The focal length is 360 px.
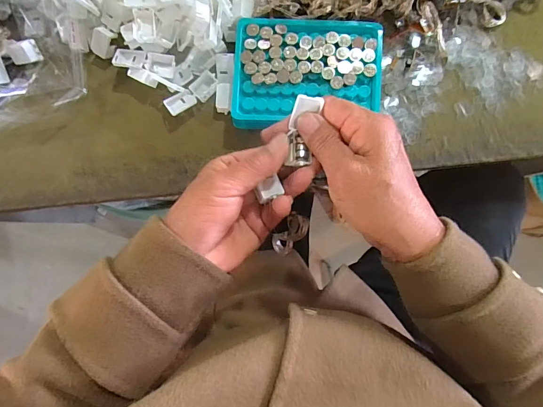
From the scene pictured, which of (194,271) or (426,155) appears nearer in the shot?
(194,271)

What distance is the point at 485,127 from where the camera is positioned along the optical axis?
1.095 ft

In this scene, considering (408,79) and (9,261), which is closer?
(408,79)

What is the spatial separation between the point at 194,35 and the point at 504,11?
0.952ft

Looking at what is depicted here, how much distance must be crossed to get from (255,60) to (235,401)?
26.3 centimetres

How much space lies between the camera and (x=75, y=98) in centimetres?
33.5

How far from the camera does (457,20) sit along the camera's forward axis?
0.331m

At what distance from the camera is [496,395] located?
238mm

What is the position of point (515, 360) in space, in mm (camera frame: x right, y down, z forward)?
(151, 98, 220)

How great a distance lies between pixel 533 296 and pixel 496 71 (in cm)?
21.6

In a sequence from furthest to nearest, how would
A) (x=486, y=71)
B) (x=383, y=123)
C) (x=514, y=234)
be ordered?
(x=514, y=234)
(x=486, y=71)
(x=383, y=123)

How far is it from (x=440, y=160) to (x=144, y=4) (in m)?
0.298

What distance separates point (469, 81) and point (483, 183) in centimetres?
11.3

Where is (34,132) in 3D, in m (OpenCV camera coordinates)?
(-0.229, -0.068, 0.343)

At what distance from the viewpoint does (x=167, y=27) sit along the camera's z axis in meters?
0.329

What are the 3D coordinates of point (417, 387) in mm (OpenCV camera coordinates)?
(91, 115, 222)

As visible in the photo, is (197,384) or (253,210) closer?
(197,384)

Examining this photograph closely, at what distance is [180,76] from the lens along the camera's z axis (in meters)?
0.343

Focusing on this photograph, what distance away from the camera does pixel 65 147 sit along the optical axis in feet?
1.125

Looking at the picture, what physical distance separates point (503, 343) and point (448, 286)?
48 millimetres

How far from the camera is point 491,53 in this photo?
0.336 meters

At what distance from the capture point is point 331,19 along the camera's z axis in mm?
323

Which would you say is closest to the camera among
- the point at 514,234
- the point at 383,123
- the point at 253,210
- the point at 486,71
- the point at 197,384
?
the point at 197,384
